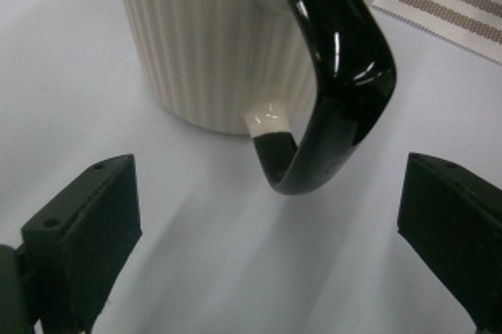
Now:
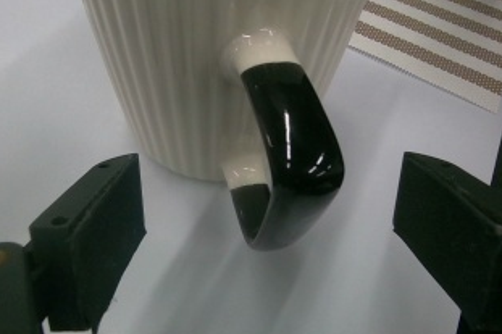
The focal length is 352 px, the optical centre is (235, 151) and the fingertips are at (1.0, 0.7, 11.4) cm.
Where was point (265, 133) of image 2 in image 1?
[312, 45]
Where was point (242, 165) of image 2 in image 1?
[265, 112]
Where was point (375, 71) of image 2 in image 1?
[399, 33]
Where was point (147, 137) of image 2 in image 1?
[166, 86]
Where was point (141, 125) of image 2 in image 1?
[161, 72]
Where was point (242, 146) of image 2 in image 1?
[267, 91]
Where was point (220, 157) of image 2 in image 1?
[243, 104]
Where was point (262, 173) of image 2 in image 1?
[285, 120]
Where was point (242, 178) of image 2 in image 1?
[265, 125]
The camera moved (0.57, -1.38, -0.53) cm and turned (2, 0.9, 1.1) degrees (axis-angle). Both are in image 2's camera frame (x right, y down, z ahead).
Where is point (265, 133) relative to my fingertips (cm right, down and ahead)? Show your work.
Match in image 1: (312, 45)
Lens distortion: small
With the camera's turn undone = (312, 45) rotated by (-2, -0.9, -1.1) degrees = (304, 57)
Parallax in y = 57 - 133 = -76 px
Pixels from centre = 57 - 151 = -94 px
Depth = (focal length × move down - pixels from centre × move ahead) / parallax = (352 × (-1.38) - (-94) × (-0.53)) / (-76) = (-485.76 - 49.82) / (-76) = -535.58 / (-76) = 7.0 cm
Right of the camera = (x - centre x) × depth / focal length = (265 - 235) × 7.0 / 352 = 0.6 cm
Down from the camera = (y - centre y) × depth / focal length = (133 - 151) × 7.0 / 352 = -0.4 cm
From the fingertips = (right, down, depth) - fingertips = (0.6, -0.4, 7.0) - (1.0, 0.7, 11.4) = (-0.4, -1.1, -4.4) cm
Would the fingertips close on that exact spot? no
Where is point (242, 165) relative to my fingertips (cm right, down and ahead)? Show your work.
Match in image 1: (265, 112)
Lens distortion: small
With the camera's turn undone = (265, 112) rotated by (-2, -0.9, -1.1) degrees = (259, 124)
Parallax in y = 124 - 165 = -41 px
Pixels from centre = 124 - 151 = -27 px
Depth = (focal length × move down - pixels from centre × move ahead) / parallax = (352 × (-1.38) - (-27) × (-0.53)) / (-41) = (-485.76 - 14.31) / (-41) = -500.07 / (-41) = 12.2 cm
Right of the camera = (x - centre x) × depth / focal length = (242 - 235) × 12.2 / 352 = 0.2 cm
Down from the camera = (y - centre y) × depth / focal length = (165 - 151) × 12.2 / 352 = 0.5 cm
From the fingertips = (right, down, depth) - fingertips = (0.2, 0.5, 12.2) - (1.0, 0.7, 11.4) = (-0.8, -0.2, 0.8) cm
Would the fingertips close on that exact spot? maybe
